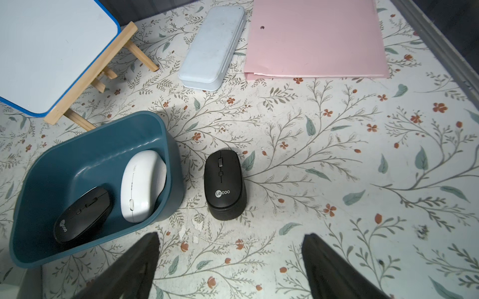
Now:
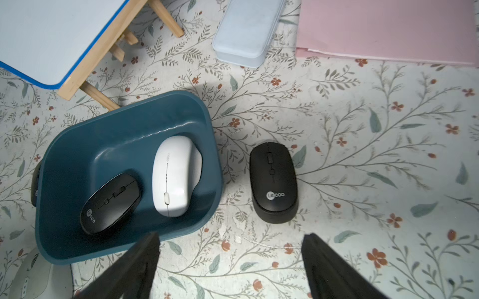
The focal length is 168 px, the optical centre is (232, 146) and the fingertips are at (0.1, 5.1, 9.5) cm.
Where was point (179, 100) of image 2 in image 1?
[145, 119]
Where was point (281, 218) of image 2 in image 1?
[229, 214]
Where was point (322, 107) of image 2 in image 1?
[268, 118]
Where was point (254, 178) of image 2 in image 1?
[206, 180]
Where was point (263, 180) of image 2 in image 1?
[213, 181]
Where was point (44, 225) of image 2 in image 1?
[18, 234]
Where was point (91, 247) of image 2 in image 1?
[59, 253]
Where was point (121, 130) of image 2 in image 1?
[98, 149]
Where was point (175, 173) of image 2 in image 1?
[140, 181]
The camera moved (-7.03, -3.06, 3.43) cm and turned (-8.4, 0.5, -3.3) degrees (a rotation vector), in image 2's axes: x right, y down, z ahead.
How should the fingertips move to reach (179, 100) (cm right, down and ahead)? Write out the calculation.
In image 1: (145, 119)
Lens distortion: small
Without the rotation = (145, 119) rotated by (8.4, -0.5, 3.3) degrees = (142, 87)
Shift in x = 142 - 179 = -37 px
Pixels from centre = 142 - 232 = -90 px
Depth = (focal length × move right - pixels from centre × move ahead) / shift = (168 × (-7.03) - (-90) × 3.43) / (-37) = (-1181.04 - (-308.7)) / (-37) = -872.34 / (-37) = 23.6 cm
Right of the camera ≈ -7.3 cm
Down from the camera ≈ -6.0 cm
Offset = (right, down, depth) - fingertips = (-7.3, -6.0, 23.6) - (0.1, 5.1, 9.5) = (-7.4, -11.1, 14.1) cm
Would the fingertips close on that exact spot? no
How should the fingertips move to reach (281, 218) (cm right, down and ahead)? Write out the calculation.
In image 1: (229, 214)
Lens distortion: small
Without the rotation = (229, 214) rotated by (8.4, -0.5, 3.3) degrees = (225, 186)
Shift in x = 225 - 281 = -56 px
Pixels from centre = 225 - 232 = -7 px
Depth = (focal length × move right - pixels from centre × move ahead) / shift = (168 × (-7.03) - (-7) × 3.43) / (-56) = (-1181.04 - (-24.01)) / (-56) = -1157.03 / (-56) = 20.7 cm
Right of the camera ≈ 6.1 cm
Down from the camera ≈ 8.3 cm
Offset = (right, down, depth) - fingertips = (6.1, 8.3, 20.7) - (0.1, 5.1, 9.5) = (6.0, 3.2, 11.2) cm
Would the fingertips close on that exact spot? no
